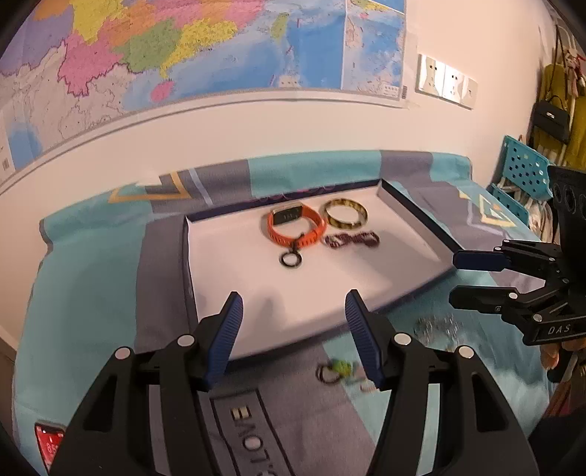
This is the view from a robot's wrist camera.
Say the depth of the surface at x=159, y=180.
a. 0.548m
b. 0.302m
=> b.
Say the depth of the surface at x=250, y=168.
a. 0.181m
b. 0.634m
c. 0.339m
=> c.
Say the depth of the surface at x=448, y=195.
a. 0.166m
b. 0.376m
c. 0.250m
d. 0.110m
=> b.
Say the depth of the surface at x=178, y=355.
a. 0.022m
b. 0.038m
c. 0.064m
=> c.
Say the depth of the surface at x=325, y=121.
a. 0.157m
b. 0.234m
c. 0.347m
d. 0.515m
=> c.
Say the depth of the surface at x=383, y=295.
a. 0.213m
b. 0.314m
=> a.
